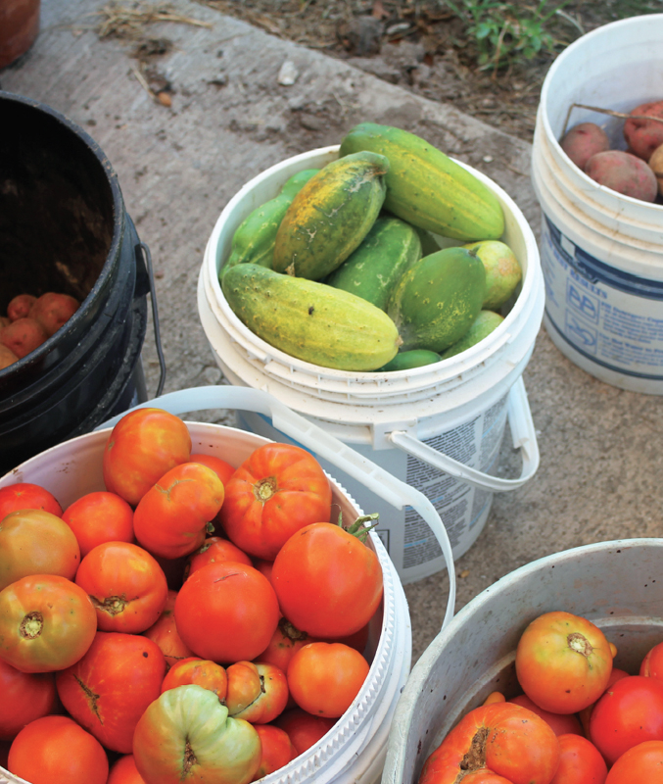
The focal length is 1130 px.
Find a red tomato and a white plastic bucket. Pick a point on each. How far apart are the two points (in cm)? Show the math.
Red tomato: at (274, 498), depth: about 84.1 cm
White plastic bucket: at (398, 405), depth: about 94.7 cm
Offset across the image: about 11.9 cm
Depth offset = 94.7 - 84.1 = 10.6 cm
Straight-line distance = sqrt(offset across the image^2 + depth offset^2) = sqrt(11.9^2 + 10.6^2) = 15.9 cm
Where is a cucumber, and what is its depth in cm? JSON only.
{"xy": [311, 318], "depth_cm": 95.3}
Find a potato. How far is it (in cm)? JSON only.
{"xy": [623, 174], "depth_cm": 119.8}
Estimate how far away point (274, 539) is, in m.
0.842
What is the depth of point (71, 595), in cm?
76.6
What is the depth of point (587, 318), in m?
1.248
